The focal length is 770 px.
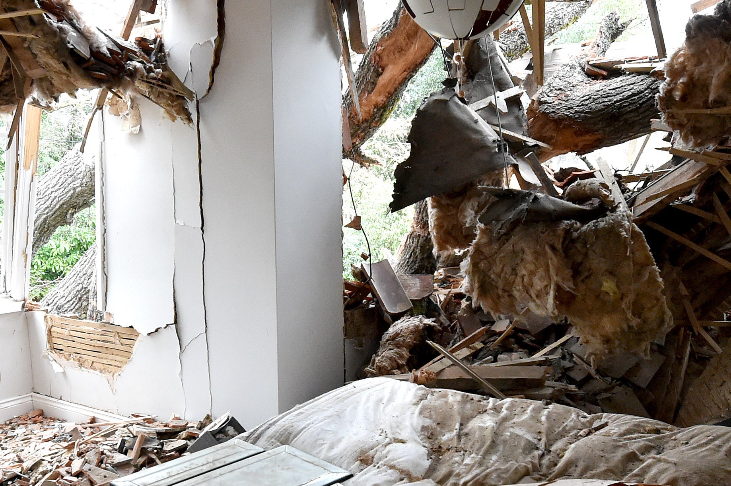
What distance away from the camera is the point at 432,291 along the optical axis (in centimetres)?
481

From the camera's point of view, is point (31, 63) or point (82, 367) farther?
point (82, 367)

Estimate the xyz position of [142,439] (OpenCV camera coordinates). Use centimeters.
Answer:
(-127, 113, 426)

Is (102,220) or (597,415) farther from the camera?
(102,220)

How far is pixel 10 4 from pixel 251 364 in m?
2.02

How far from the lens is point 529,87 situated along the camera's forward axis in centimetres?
458

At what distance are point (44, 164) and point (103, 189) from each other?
8.45 feet

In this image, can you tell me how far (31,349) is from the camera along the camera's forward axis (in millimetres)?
5380

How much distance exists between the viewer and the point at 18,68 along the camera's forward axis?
3892mm

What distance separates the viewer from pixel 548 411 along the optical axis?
284cm

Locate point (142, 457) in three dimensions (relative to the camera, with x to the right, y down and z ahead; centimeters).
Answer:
(-123, 119, 411)

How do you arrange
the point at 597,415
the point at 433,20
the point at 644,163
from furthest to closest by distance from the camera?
the point at 644,163, the point at 597,415, the point at 433,20

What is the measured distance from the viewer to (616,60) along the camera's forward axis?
452 centimetres

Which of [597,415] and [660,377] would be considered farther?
[660,377]

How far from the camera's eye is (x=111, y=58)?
3996mm

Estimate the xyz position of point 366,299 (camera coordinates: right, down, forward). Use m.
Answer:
(0.00, 0.36, 4.64)

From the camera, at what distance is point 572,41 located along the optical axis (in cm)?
1005

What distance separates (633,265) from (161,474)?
7.36ft

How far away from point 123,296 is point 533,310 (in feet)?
8.30

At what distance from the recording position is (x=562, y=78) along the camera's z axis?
178 inches

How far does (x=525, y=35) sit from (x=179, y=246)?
8.59 feet

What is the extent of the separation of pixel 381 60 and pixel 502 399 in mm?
2594

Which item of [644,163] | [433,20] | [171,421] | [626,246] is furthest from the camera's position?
[644,163]
